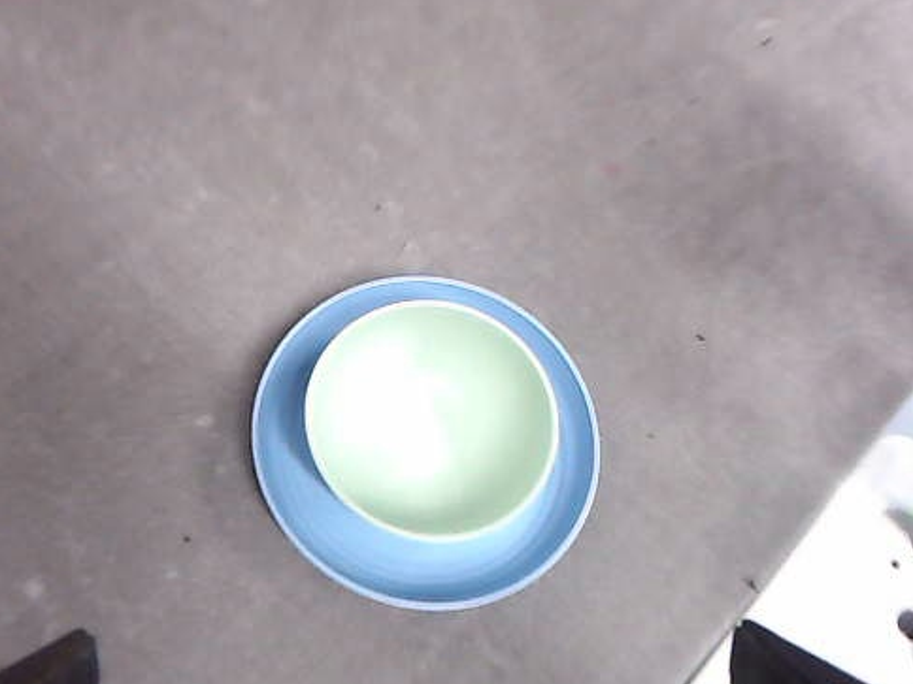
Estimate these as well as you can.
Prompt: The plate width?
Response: Around 200mm

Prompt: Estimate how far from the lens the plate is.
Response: Around 479mm

